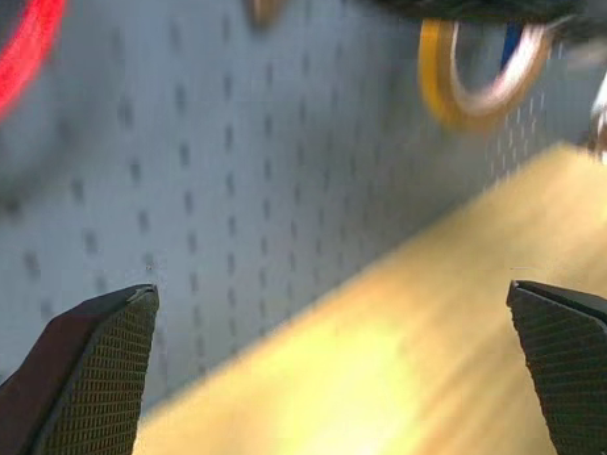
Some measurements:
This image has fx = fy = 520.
What is the depth value of the spot at pixel (29, 155)?
[A] 17.5 cm
[B] 12.1 cm
A
please estimate depth for the spot at pixel (80, 190)
[A] 9.7 cm
[B] 39.2 cm
[C] 19.5 cm
C
depth from camera for the spot at pixel (329, 71)
[A] 26.3 cm
[B] 43.1 cm
A
How far into the scene is the spot at pixel (66, 191), counting from the camera?
[A] 33.8 cm
[B] 106.8 cm
[C] 19.0 cm
[D] 60.1 cm
C
Find the distance between the spot at pixel (84, 209) and the camera.
[A] 19.9 cm
[B] 28.3 cm
[C] 14.0 cm
[D] 40.3 cm
A
